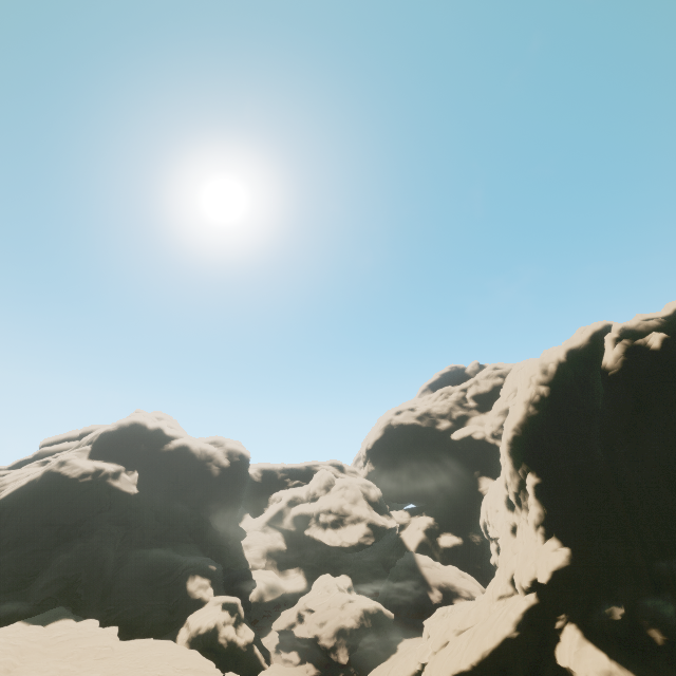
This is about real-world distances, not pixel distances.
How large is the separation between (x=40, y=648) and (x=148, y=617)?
15253mm

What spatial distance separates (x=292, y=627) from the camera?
184 feet

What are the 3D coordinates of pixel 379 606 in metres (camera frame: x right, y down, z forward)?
(7.33, 47.22, 59.38)

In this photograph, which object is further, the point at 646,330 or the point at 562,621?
the point at 646,330

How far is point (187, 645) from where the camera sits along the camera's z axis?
4147 cm

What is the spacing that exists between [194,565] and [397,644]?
117 ft

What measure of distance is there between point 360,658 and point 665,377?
185ft

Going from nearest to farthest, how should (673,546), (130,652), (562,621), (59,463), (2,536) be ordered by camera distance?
(562,621), (673,546), (130,652), (2,536), (59,463)

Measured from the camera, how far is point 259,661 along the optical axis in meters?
44.2

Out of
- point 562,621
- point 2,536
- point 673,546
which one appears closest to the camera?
point 562,621

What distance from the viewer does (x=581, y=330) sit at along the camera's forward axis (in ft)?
109

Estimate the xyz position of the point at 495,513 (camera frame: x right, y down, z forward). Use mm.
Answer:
(22775, 25365, 48750)

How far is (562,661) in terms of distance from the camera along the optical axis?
22797mm

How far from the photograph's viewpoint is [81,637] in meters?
35.1

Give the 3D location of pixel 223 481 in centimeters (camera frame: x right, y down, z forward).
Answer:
(-2450, 3059, 7225)

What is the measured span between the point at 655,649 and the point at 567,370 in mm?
19607

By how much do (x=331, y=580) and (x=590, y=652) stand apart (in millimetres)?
52551

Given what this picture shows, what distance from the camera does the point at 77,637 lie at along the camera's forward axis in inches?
1377

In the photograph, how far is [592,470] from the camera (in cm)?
2905

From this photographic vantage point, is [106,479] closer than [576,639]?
No

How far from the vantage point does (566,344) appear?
3216cm

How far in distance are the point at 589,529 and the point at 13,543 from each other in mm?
69798

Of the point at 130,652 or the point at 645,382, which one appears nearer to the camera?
the point at 645,382
